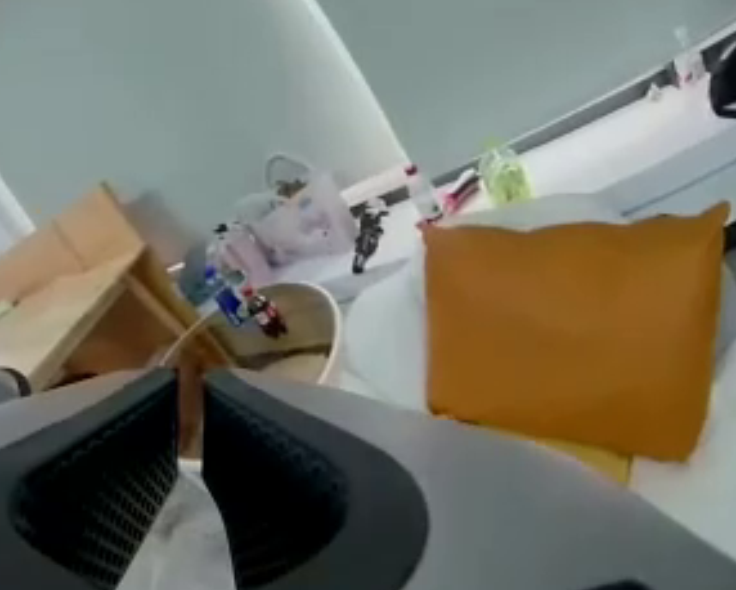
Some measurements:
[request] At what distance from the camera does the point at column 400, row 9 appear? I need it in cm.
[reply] About 81.1 centimeters.
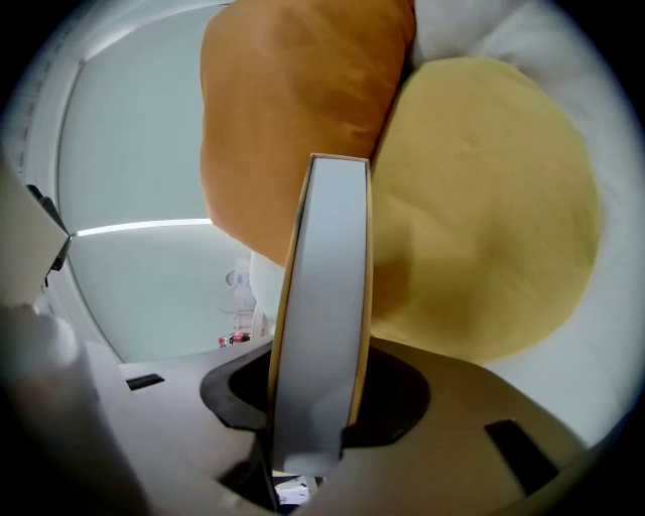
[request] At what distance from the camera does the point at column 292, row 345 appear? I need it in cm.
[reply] About 6.1 centimeters.
